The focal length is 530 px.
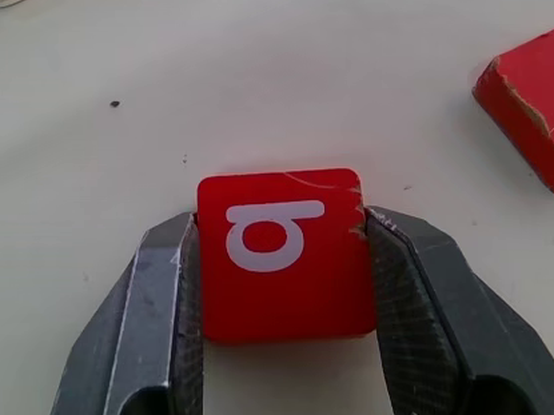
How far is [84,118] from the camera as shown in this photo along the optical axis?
4.43 inches

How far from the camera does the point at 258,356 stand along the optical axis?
0.101 m

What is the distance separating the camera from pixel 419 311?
71mm

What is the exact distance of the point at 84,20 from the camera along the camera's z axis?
0.392ft

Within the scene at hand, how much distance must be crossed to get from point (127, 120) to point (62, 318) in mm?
43

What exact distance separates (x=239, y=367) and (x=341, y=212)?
0.113ft

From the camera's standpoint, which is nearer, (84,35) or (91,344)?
(91,344)

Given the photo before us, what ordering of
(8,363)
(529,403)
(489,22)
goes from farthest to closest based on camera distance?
(489,22)
(8,363)
(529,403)

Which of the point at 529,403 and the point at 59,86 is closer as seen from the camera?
the point at 529,403

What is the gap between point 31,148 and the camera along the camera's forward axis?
110 millimetres

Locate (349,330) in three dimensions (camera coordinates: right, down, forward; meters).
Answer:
(0.012, 0.021, 0.091)

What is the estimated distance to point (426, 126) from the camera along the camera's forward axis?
11.4 cm

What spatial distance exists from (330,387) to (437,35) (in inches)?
3.15

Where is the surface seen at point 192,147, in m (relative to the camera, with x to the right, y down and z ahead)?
(-0.018, -0.013, 0.112)

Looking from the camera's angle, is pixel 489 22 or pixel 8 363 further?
pixel 489 22

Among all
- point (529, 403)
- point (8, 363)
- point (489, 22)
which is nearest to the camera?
point (529, 403)

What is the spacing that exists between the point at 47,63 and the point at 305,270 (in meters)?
0.076

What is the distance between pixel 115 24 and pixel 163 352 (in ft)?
0.284

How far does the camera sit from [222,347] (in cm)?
10.2

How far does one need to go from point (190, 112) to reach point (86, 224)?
0.033 meters

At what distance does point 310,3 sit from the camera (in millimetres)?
123

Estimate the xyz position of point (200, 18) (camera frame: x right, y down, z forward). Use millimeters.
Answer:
(-18, -44, 121)

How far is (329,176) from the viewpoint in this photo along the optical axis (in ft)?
0.327
